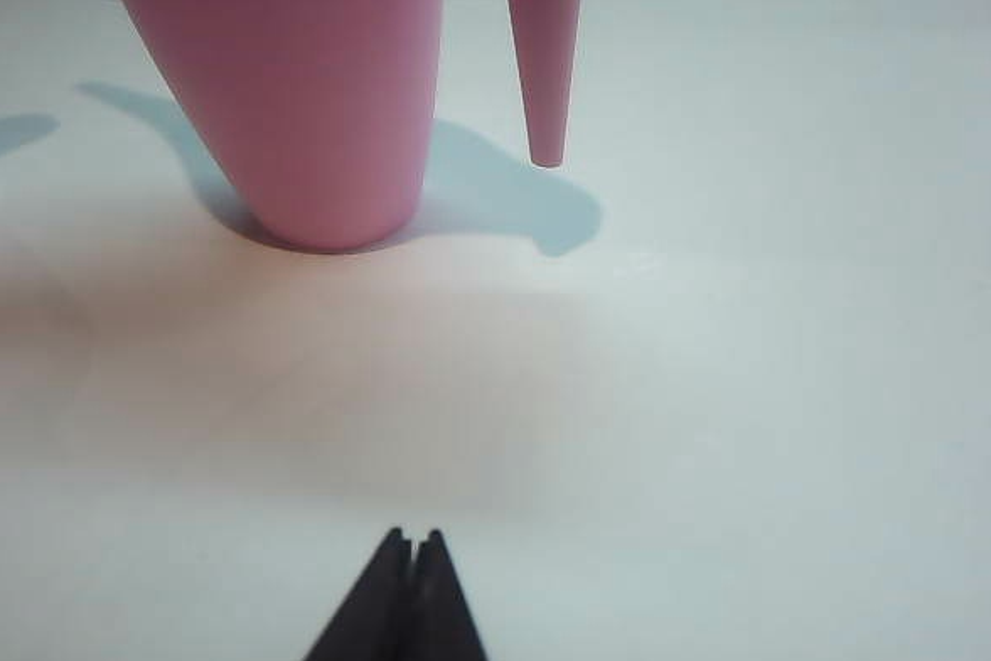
Always grabbing the rightmost remaining item in view, which of the watering can @ (277,48) or the handle leg @ (543,14) gets picked second?
the watering can

If a sideways scanning beam hits the watering can @ (277,48) after the handle leg @ (543,14), is it travelling toward the right or left?
left

